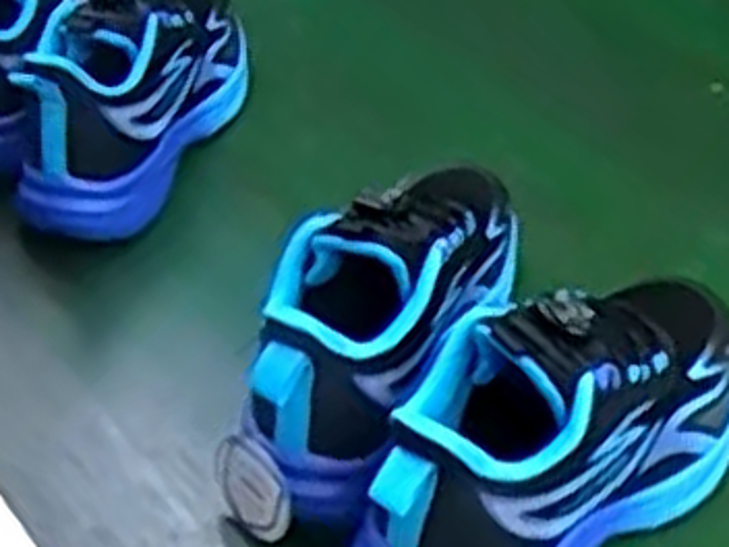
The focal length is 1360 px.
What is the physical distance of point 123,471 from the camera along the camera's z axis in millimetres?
666

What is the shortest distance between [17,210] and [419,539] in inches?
13.75

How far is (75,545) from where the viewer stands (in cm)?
62.9

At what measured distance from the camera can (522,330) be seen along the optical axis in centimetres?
58.1

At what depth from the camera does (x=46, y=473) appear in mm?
662

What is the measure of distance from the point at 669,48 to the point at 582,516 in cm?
72.7

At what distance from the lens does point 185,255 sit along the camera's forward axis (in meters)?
0.823

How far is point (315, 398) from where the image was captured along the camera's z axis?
0.593 meters

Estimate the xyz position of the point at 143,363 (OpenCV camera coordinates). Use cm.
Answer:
(-13.1, 5.4, 81.1)

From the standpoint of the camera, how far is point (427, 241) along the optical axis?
2.084ft

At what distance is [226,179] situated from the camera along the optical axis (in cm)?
85.5

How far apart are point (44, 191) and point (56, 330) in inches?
3.55

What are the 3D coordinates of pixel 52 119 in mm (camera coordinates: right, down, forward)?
(-170, -84, 731)

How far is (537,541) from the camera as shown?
575 millimetres

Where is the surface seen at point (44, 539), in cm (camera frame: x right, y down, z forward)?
(-14.8, 12.3, 63.2)
